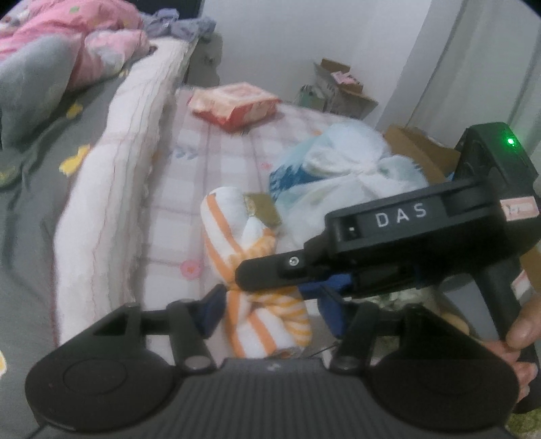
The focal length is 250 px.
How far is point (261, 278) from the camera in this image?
14.3cm

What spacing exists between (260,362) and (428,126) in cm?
196.7

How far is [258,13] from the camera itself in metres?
1.34

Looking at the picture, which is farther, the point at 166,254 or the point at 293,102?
the point at 293,102

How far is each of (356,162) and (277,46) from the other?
185.5 cm

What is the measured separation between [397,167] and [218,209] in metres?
0.24

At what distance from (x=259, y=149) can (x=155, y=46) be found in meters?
0.88

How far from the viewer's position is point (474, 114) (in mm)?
1100

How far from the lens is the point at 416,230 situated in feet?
0.26

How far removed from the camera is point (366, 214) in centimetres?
9.0

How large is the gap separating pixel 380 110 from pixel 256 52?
103.3 centimetres

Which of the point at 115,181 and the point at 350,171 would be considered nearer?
the point at 115,181

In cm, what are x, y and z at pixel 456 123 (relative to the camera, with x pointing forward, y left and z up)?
(125.0, -121.6, 70.4)

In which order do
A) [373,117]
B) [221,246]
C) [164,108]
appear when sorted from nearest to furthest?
[221,246] < [164,108] < [373,117]

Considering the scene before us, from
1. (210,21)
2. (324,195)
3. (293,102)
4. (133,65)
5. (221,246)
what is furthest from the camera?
(293,102)

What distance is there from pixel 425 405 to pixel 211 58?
6.845ft

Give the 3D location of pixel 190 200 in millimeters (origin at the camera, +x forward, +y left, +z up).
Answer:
(298, 103, 35)

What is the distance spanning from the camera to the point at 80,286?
0.14 meters

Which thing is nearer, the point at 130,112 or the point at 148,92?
the point at 130,112

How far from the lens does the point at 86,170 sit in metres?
0.20

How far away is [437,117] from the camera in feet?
4.55

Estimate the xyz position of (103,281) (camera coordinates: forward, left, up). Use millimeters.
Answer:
(155, 128, -39)

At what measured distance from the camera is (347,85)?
5.186ft
